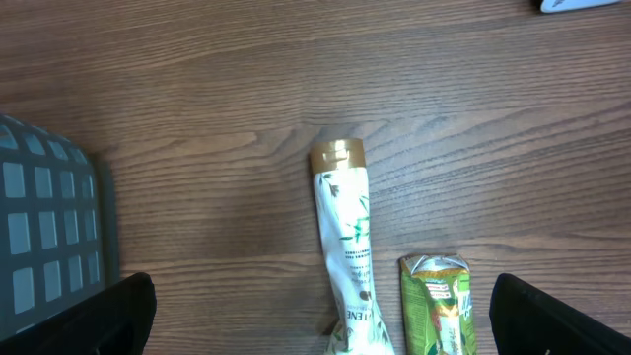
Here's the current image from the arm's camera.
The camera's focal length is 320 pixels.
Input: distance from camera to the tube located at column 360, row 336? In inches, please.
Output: Its depth is about 9.8 inches.
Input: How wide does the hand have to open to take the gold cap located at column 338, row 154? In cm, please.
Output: I'd estimate 2.4 centimeters.
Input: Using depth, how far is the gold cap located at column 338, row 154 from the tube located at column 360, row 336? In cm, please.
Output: Approximately 14.5 centimeters.
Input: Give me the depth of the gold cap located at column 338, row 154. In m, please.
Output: Somewhere near 0.268 meters.
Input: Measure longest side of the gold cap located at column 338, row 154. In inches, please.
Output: I make the gold cap located at column 338, row 154 about 1.8 inches.
